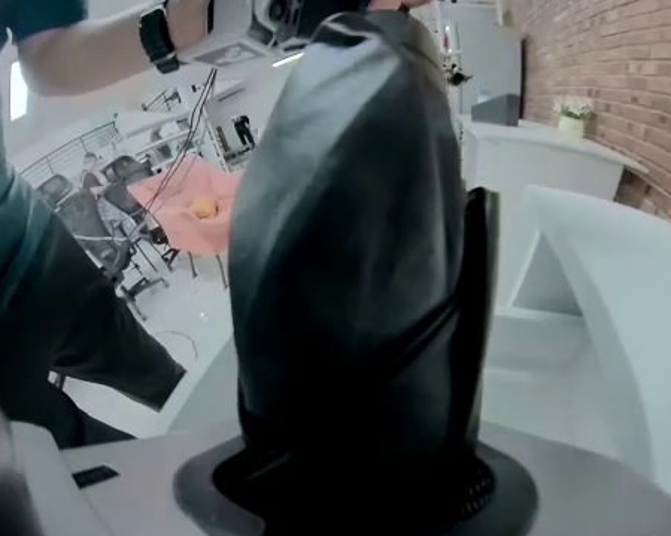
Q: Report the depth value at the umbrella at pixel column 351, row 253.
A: 6.8 cm
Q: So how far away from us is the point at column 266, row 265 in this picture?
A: 7.1 cm
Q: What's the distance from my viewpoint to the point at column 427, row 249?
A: 6.8 cm
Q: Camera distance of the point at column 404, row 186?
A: 6.7 cm
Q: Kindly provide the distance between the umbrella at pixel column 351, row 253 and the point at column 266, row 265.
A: 2.7 cm
